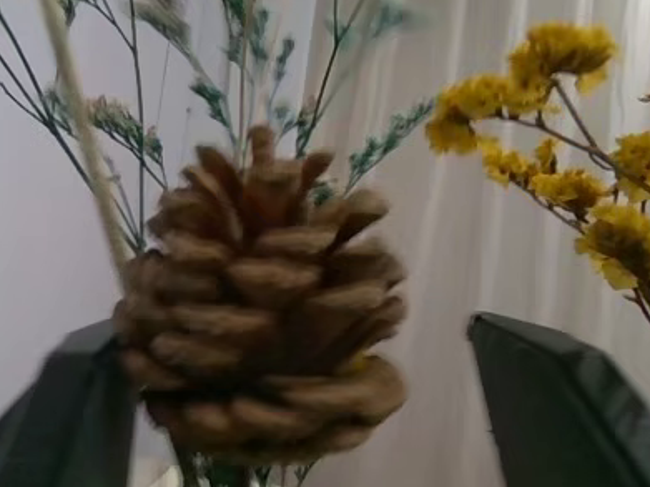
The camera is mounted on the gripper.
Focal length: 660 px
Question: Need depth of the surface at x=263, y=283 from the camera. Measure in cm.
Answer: Approx. 8.7 cm.

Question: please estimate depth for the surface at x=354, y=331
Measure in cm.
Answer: Approx. 9.1 cm.

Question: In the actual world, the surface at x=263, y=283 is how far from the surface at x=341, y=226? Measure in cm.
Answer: Approx. 1.5 cm.

